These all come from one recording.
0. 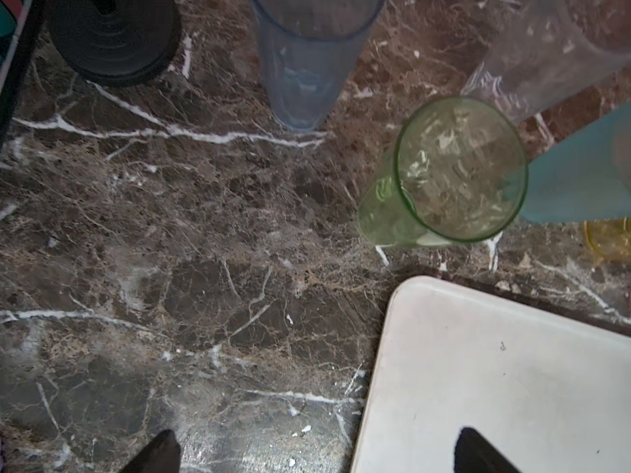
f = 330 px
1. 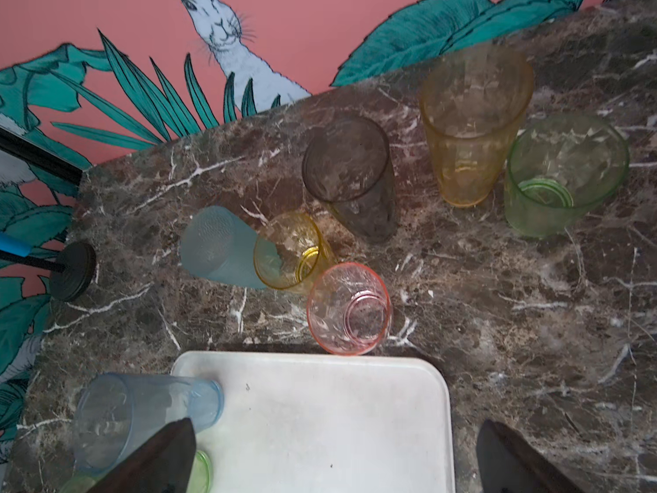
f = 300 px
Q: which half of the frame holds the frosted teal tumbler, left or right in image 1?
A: left
